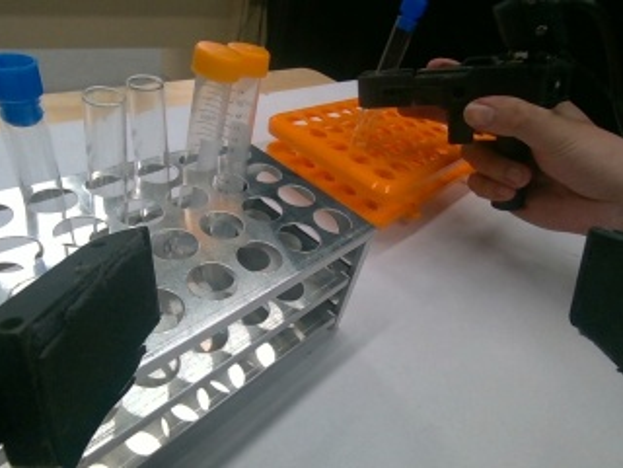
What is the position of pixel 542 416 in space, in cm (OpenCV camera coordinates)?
(12.8, 10.1, 23.1)

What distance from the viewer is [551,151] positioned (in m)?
0.266

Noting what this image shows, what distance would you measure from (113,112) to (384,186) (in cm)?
18.6

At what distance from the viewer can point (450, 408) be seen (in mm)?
221

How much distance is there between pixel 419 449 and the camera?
20.0 cm

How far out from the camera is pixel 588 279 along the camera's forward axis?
0.085m

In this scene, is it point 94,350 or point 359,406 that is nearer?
point 94,350

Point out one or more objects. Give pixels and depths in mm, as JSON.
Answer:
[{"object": "blue-capped tube", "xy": [10, 88], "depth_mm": 131}]

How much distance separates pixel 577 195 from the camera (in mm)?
289

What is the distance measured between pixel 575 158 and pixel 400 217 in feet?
0.452

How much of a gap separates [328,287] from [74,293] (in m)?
0.150

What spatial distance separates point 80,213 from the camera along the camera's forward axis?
6.47 inches

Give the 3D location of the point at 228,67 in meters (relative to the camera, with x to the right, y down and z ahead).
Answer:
(-0.036, -0.072, 0.183)

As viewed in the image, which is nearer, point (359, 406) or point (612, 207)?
point (359, 406)

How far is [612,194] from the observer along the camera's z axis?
269mm

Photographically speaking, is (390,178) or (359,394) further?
(390,178)

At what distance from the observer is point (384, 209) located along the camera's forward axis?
320 mm

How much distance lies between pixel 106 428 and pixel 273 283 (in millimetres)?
70
